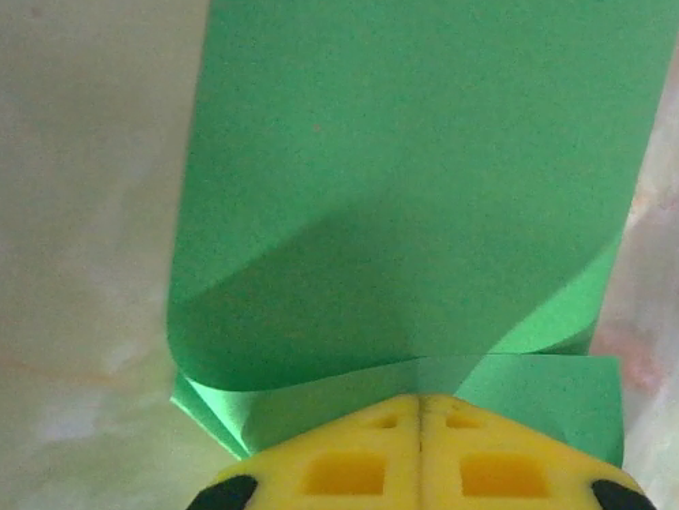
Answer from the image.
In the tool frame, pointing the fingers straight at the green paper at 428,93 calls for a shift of 0.1 centimetres to the right and 5.0 centimetres up.
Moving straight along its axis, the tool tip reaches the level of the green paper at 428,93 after 1.2 centimetres.
